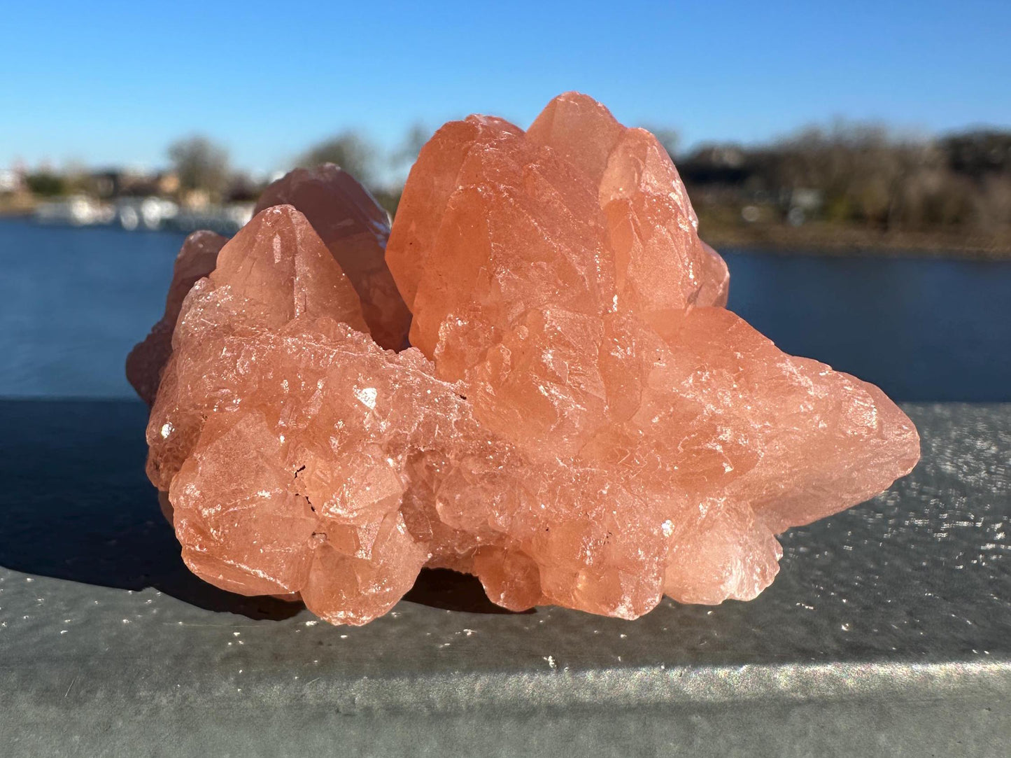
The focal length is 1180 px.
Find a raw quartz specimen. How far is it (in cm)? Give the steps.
Position in the image: (506, 397)
Edges: (160, 397), (881, 397)
Span in the image = 881 - 160 = 721 px
Physical span ≈ 7.7 cm
Distance = focal length × physical span / span in the image = 1180 × 7.7 / 721 = 12.6 cm
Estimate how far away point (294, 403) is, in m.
0.12
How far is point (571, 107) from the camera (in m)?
0.14
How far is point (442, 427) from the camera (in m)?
0.12
